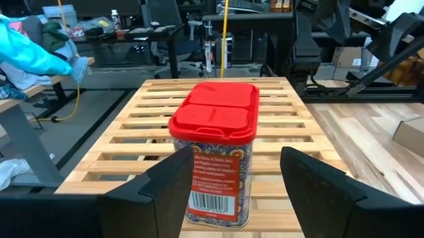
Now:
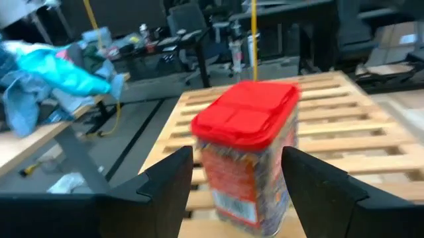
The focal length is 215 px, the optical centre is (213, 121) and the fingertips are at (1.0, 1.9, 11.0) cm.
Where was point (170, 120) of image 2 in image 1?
[125, 110]
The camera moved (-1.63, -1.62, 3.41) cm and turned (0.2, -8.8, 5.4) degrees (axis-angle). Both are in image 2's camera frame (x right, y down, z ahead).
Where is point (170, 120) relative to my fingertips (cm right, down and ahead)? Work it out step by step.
In image 1: (125, 110)
Lens distortion: small
Corrected for the turn = (125, 110) rotated by (-0.2, 8.8, -5.4) degrees = (161, 118)
Shift in x = 161 - 170 = -9 px, too small to triangulate
Depth by eye ≈ 30.3 cm
Right of the camera = (x - centre x) × depth / focal length = (170 - 213) × 30.3 / 215 = -6.1 cm
Down from the camera = (y - centre y) × depth / focal length = (120 - 121) × 30.3 / 215 = -0.1 cm
Offset = (right, down, depth) - fingertips = (-6.1, -0.1, 30.3) - (1.0, 1.9, 11.0) = (-7.1, -2.0, 19.3) cm
Is that point where the fingertips would close? no
